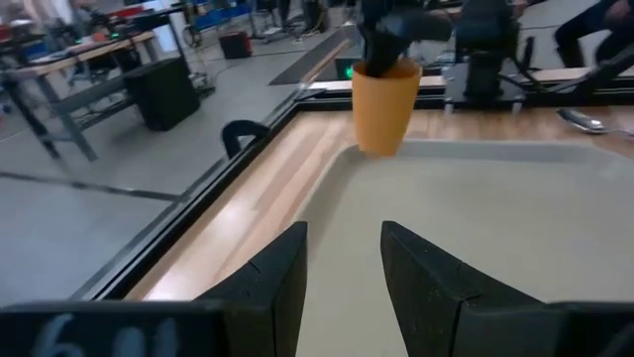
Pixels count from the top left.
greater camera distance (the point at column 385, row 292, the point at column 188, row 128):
The point at column 188, row 128.
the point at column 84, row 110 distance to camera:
308.2 centimeters.
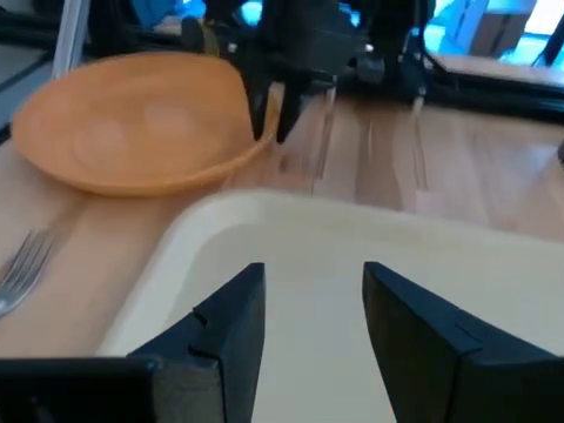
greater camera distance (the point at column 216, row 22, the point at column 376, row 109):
The point at column 376, row 109.
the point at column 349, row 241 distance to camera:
29.9 centimeters.
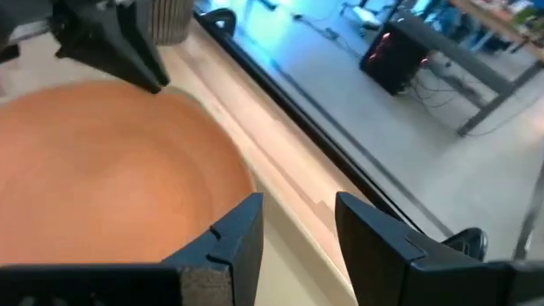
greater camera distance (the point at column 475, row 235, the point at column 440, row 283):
The point at column 475, row 235.
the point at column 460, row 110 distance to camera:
284.9 centimeters.
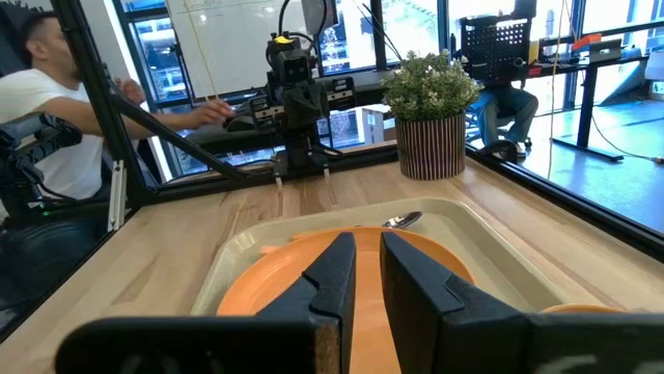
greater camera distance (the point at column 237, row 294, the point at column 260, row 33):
The point at column 260, row 33.
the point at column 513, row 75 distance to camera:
239.4 centimeters.
